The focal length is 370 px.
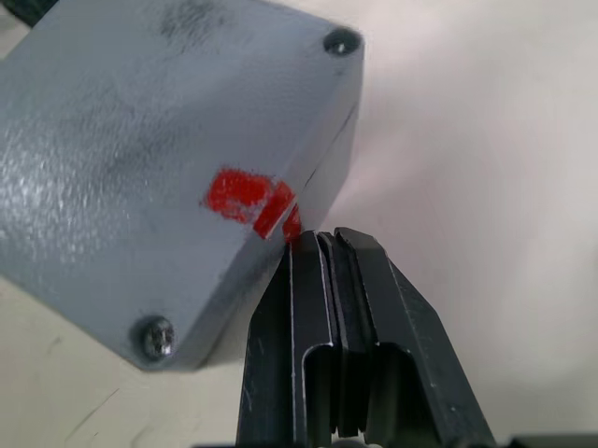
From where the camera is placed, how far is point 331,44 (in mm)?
80

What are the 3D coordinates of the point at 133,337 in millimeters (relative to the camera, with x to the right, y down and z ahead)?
(-29, 21, 64)

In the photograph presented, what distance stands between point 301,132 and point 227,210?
0.070ft

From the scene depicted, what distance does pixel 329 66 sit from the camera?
78mm

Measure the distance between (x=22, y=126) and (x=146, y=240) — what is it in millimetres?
39

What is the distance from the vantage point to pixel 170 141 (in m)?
0.075

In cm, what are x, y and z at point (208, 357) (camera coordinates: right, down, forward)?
(-2.1, 3.2, 8.4)

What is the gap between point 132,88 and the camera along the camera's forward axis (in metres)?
0.079

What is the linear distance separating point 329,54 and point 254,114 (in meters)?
0.021

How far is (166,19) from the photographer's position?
0.278ft

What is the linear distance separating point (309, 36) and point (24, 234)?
0.071 metres

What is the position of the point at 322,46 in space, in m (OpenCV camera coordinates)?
(0.005, -0.038, 0.080)

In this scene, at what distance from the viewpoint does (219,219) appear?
2.73 inches

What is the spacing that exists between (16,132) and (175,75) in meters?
0.035

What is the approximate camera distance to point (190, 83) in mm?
79

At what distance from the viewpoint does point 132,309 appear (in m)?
0.066

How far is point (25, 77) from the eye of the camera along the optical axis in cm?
8.1
